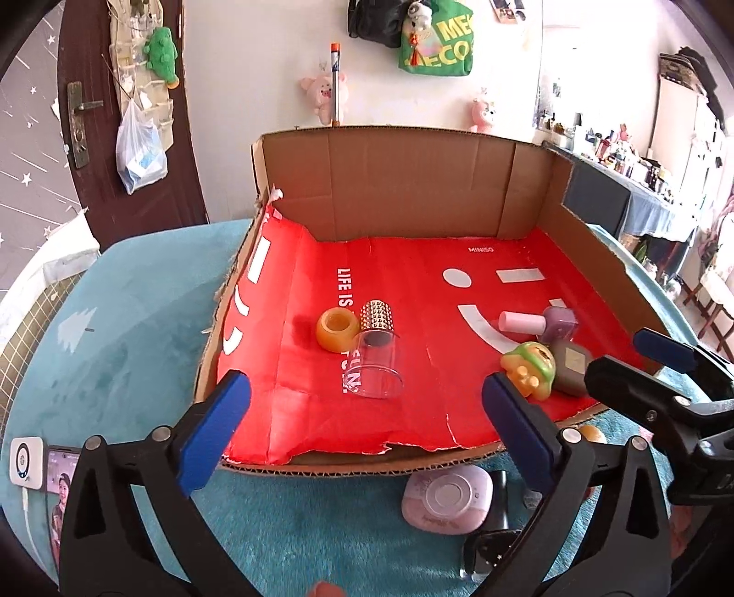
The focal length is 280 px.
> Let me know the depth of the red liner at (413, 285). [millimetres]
278 mm.
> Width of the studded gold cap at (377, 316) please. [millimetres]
24 mm.
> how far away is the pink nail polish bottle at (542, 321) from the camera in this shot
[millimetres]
211 mm.
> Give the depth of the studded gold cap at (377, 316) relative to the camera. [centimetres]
21.7 cm.
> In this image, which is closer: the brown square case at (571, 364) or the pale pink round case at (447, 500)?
The pale pink round case.
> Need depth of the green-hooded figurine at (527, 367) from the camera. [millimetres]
170 mm.
